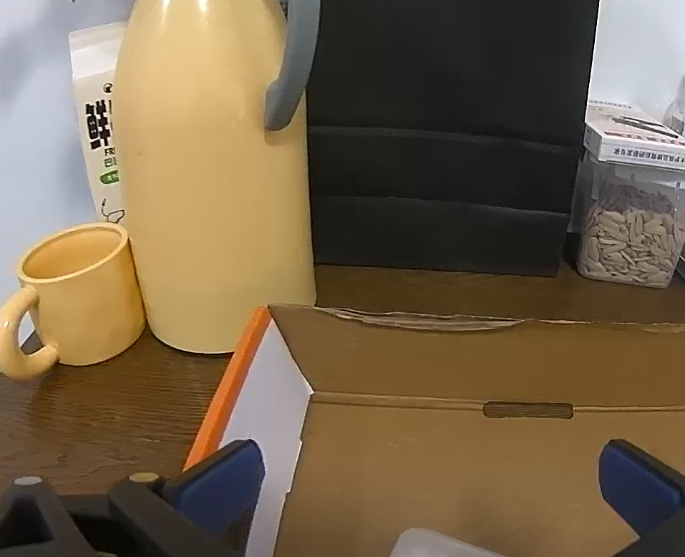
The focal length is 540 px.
0.73 m — is the spot at pixel (443, 48) closer than that to the camera? Answer: yes
Which is nearer in depth, the spot at pixel (364, 455) or the spot at pixel (157, 365)? Answer: the spot at pixel (364, 455)
So is the spot at pixel (157, 200) further from the camera than 0.1 m, would you say? Answer: yes
distance from camera to the spot at pixel (570, 510), in metres? Answer: 0.249 m
More than 0.2 m between the camera and the spot at pixel (232, 53)? Answer: yes
What's the depth of the spot at pixel (445, 369) in this frame, in metres? Answer: 0.314 m
If you stretched a string from the spot at pixel (443, 48) straight to the spot at pixel (445, 369), how long would it be, in metres? Answer: 0.261 m
